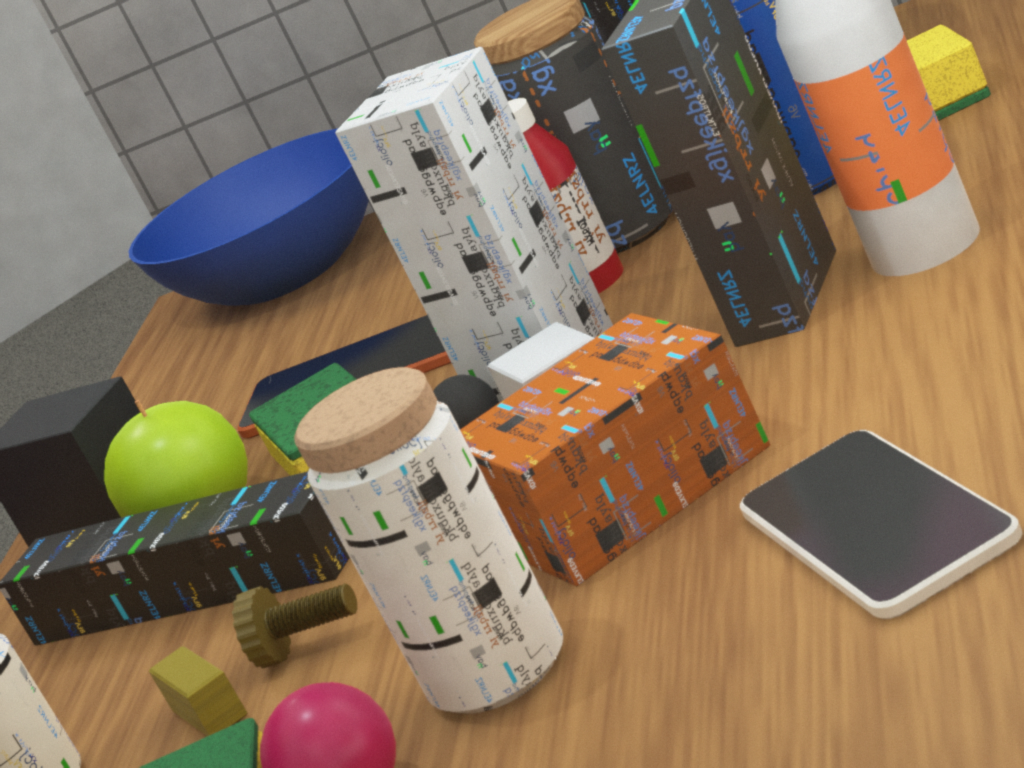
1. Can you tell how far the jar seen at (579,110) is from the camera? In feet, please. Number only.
4
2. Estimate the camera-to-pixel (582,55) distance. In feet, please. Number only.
4
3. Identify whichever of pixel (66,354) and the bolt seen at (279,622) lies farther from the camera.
pixel (66,354)
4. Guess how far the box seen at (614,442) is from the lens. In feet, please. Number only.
3
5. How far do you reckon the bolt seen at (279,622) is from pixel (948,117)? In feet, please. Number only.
2
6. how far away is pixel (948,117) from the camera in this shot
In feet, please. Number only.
4
